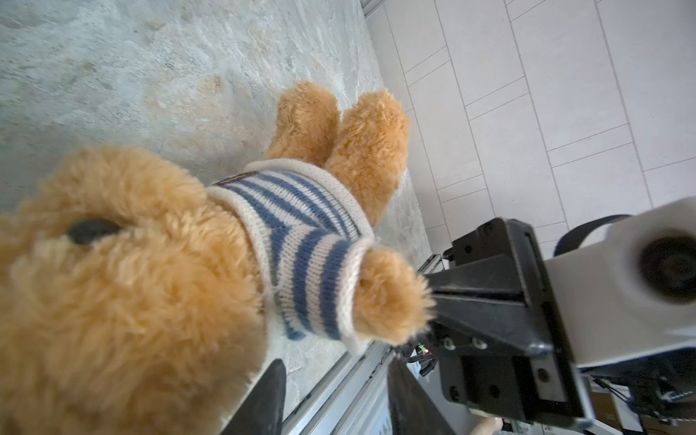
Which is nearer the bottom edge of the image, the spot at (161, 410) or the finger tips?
The spot at (161, 410)
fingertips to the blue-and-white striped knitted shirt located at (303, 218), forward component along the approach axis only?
About 0.055 metres
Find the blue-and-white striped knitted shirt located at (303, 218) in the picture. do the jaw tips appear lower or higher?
Lower
